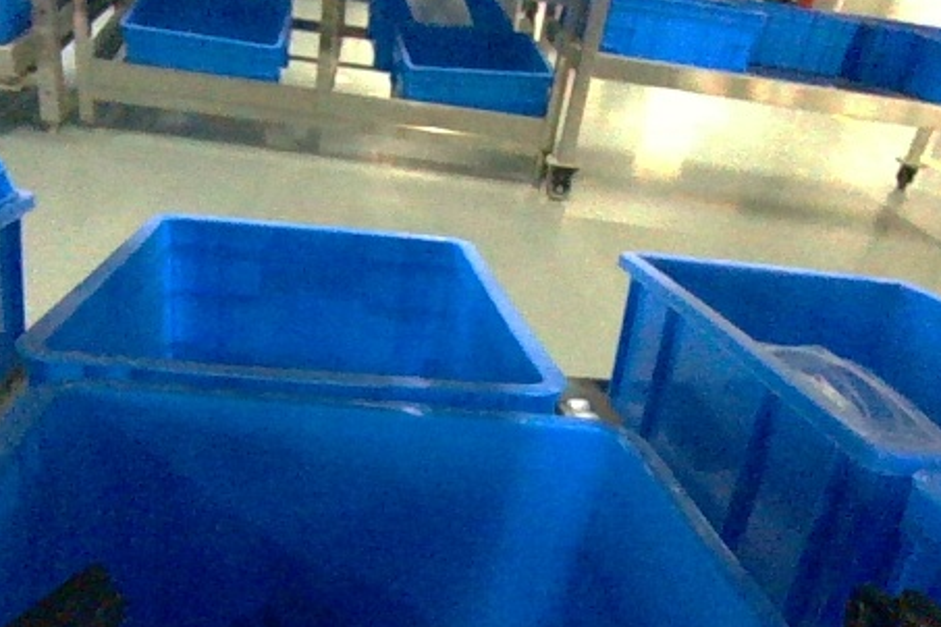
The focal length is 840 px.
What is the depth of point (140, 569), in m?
0.471
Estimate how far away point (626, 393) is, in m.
0.886
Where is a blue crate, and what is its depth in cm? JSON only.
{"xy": [246, 306], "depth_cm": 86.7}
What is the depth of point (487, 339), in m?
0.673
